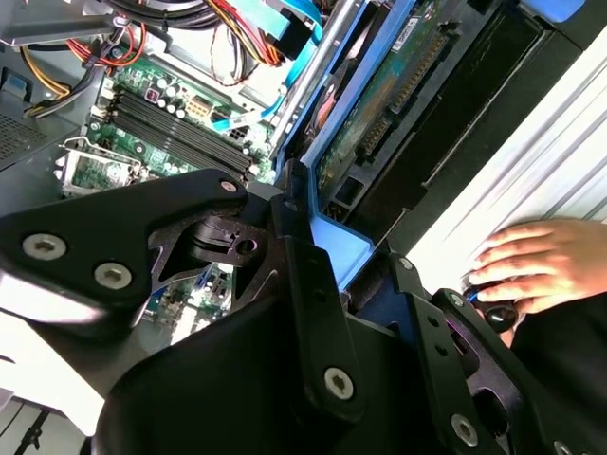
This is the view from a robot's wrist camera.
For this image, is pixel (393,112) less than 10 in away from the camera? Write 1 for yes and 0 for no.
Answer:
1
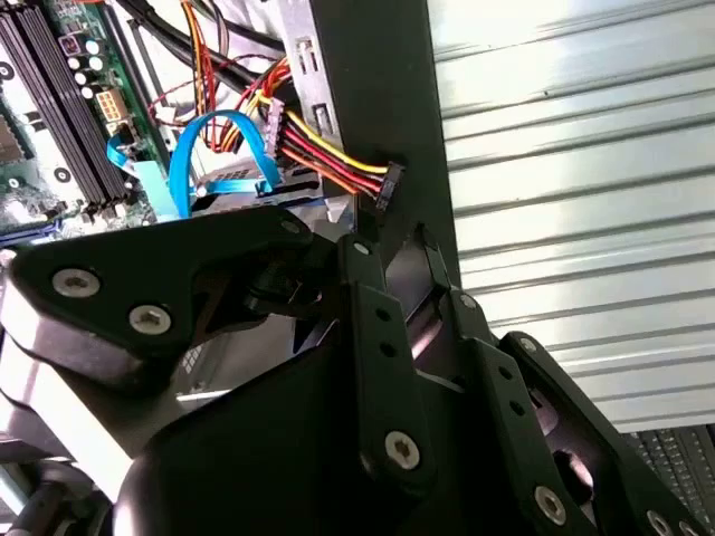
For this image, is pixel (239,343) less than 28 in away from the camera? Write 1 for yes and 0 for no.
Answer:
1
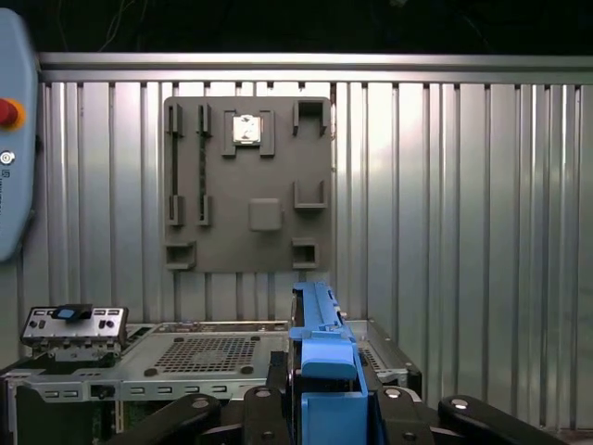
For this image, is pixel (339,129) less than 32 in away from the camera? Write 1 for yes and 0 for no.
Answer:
1
